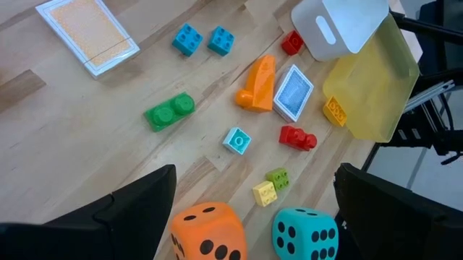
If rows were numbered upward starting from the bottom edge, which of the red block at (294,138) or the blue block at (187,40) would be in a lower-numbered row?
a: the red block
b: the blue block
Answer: a
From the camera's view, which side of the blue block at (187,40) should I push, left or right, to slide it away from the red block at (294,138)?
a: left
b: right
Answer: b
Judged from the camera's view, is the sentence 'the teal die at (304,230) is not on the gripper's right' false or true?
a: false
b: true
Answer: a
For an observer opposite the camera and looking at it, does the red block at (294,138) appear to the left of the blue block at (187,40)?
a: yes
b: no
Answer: a
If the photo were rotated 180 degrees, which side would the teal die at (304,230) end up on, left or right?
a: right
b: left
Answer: b
